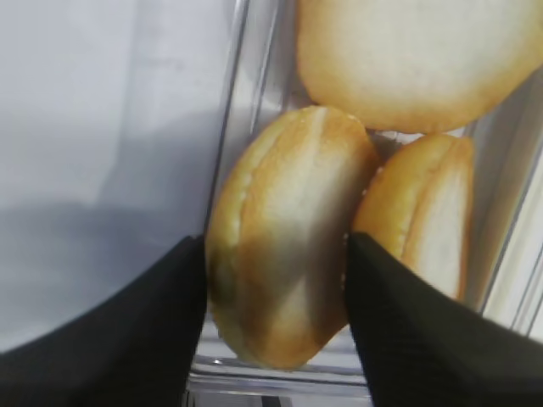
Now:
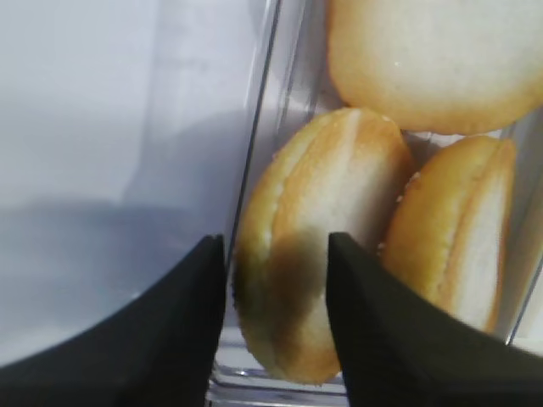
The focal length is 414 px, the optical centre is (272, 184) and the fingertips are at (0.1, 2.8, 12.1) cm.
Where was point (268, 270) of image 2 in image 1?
[236, 255]
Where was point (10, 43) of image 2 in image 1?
out of view
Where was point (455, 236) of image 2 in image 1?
[411, 223]
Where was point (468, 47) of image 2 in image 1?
[427, 51]
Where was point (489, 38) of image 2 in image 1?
[446, 43]
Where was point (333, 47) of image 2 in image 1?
[302, 49]
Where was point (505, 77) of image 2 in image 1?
[462, 80]
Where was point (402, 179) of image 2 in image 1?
[368, 174]
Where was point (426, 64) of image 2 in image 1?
[389, 67]
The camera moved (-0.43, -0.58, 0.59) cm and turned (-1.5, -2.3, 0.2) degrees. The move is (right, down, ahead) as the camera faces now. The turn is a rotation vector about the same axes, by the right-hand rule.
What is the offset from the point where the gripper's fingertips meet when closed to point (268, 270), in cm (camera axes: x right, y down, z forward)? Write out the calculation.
Match in image 1: (236, 255)
Lens distortion: small
Without the rotation = (236, 255) rotated by (1.5, 2.3, -0.2) degrees = (253, 244)
Disparity in y = 244 − 270 = -26 px
Pixels from centre = 244 − 184 = 60 px
Depth = (focal length × move down − pixels from centre × move ahead) ÷ disparity = (414 × (-0.58) − 60 × 0.59) ÷ (-26) = (-240.12 − 35.4) ÷ (-26) = -275.52 ÷ (-26) = 10.6 cm
Right of the camera = (x − centre x) × depth ÷ focal length = (268 − 272) × 10.6 ÷ 414 = -0.1 cm
Down from the camera = (y − centre y) × depth ÷ focal length = (270 − 184) × 10.6 ÷ 414 = 2.2 cm
Offset = (right, down, depth) − fingertips = (-0.1, 2.2, 10.6) − (0.1, 2.8, 12.1) = (-0.2, -0.6, -1.5) cm
Between the fingers? maybe
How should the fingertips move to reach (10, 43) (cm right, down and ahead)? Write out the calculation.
Match in image 1: out of view, so can't triangulate
Depth ≈ 15.1 cm
Right of the camera ≈ -9.4 cm
Down from the camera ≈ -5.1 cm
Offset = (right, down, depth) − fingertips = (-9.4, -5.1, 15.1) − (0.1, 2.8, 12.1) = (-9.5, -7.9, 3.0) cm
Between the fingers? no
